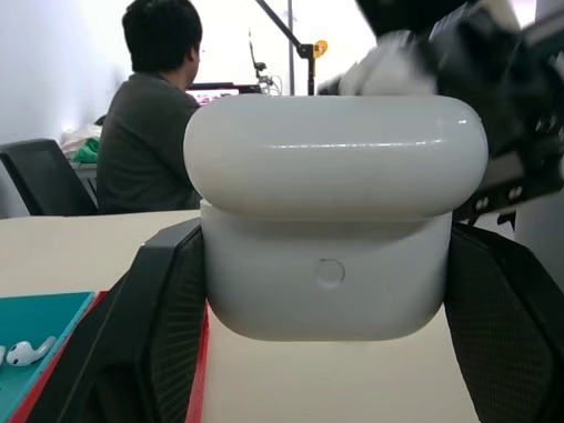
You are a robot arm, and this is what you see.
[request] Depth reading at the white case seen at (x=335, y=229) (inches)?
[reply] Its depth is about 3in.
[request] Depth reading at the surface at (x=100, y=170) (inches)?
[reply] Its depth is about 42in.
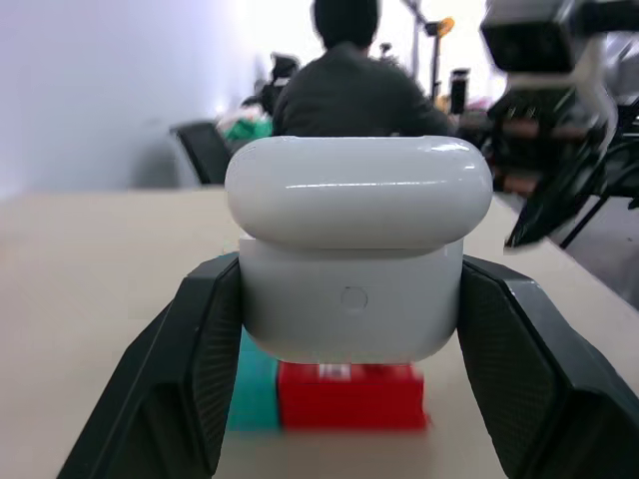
[request] Depth reading at the case seen at (x=357, y=262) (inches)?
[reply] Its depth is about 3in.
[request] Depth reading at the surface at (x=262, y=220) (inches)?
[reply] Its depth is about 3in.
